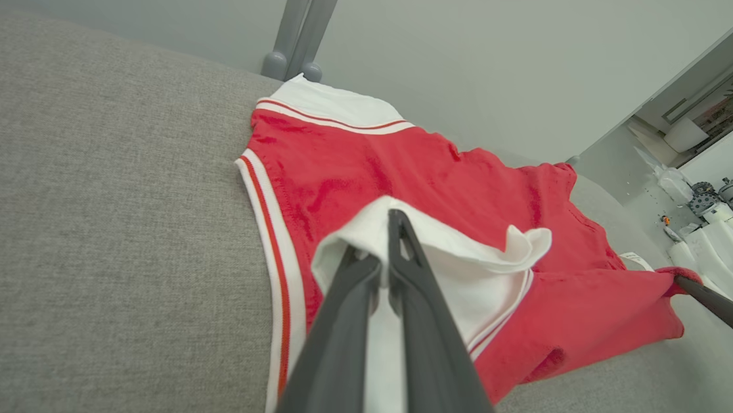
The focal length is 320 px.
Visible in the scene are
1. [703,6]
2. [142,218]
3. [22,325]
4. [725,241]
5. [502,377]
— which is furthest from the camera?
[725,241]

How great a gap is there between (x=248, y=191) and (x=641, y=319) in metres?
0.370

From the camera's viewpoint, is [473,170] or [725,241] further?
[725,241]

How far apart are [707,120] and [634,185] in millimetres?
2390

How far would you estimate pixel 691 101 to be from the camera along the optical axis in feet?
11.575

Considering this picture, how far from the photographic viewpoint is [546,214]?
34.8 cm

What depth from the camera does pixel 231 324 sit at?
0.149 meters

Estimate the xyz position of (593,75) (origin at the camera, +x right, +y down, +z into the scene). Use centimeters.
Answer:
(58.4, -33.7, 79.0)

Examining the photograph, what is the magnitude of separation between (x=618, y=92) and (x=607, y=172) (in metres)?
1.681

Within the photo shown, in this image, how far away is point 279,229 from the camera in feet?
0.614

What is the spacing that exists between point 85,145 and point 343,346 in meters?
0.192

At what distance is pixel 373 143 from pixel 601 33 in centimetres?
75.2

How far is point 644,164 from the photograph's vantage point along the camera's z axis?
2881 millimetres

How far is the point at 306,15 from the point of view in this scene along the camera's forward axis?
53.9cm

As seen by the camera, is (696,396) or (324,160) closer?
(324,160)

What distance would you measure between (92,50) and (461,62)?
2.090 ft

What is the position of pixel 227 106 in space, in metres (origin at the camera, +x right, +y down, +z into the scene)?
(-0.105, -0.076, 0.243)

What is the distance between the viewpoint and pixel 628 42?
72.4 cm

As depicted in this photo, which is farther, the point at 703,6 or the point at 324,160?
the point at 703,6

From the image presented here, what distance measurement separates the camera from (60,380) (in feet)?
0.369

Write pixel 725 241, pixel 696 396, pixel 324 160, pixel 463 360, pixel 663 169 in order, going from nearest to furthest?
pixel 463 360 < pixel 324 160 < pixel 696 396 < pixel 725 241 < pixel 663 169

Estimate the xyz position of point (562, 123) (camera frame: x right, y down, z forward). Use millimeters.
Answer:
(577, -243, 916)

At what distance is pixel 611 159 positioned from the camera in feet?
8.018
